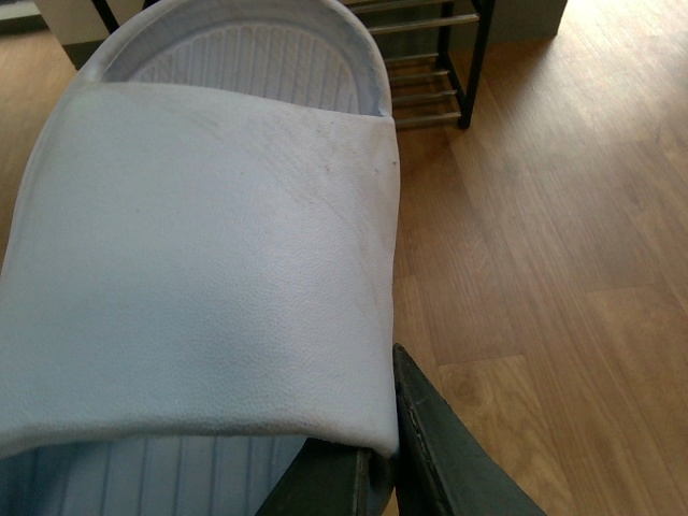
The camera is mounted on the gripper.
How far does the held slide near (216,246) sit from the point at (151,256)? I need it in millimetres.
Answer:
Measured in 3D, the distance from the point at (151,256) to the held slide near (216,246) is 11 millimetres.
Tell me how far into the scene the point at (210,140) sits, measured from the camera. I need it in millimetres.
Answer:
The point at (210,140) is at a depth of 80 millimetres.
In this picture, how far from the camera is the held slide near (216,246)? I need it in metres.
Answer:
The held slide near (216,246) lies at roughly 0.070 metres from the camera.
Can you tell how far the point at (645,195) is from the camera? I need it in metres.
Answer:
The z-distance from the camera to the point at (645,195) is 0.644 metres.
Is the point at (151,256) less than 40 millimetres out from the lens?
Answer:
No.
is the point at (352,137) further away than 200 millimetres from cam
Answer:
No.
